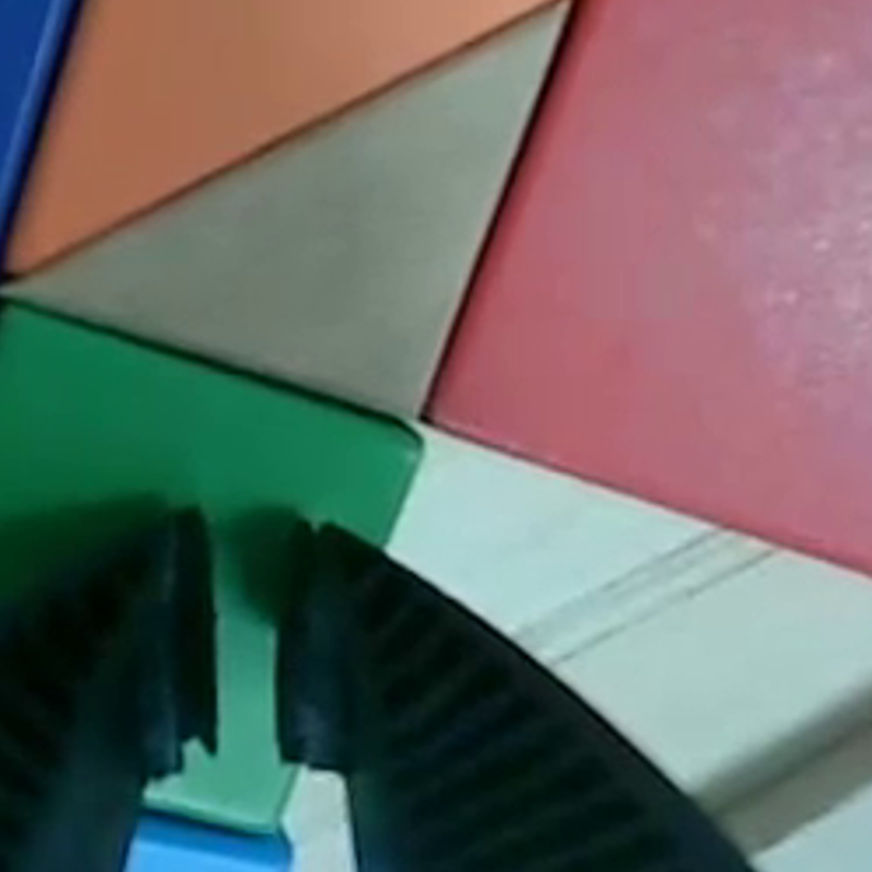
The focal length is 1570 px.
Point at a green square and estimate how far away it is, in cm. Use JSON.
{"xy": [92, 428], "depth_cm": 11.9}
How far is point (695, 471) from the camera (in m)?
0.13
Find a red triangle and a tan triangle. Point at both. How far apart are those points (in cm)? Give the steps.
Red triangle: at (730, 320), depth ≈ 13.0 cm
Tan triangle: at (309, 271), depth ≈ 12.1 cm
Gap in the image plane ≈ 3.5 cm
Depth gap = 13.0 - 12.1 = 0.9 cm
Distance = √(gap in the image plane² + depth gap²) = √(3.5² + 0.9²) = 3.6 cm
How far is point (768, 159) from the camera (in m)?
0.13
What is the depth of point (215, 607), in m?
0.12
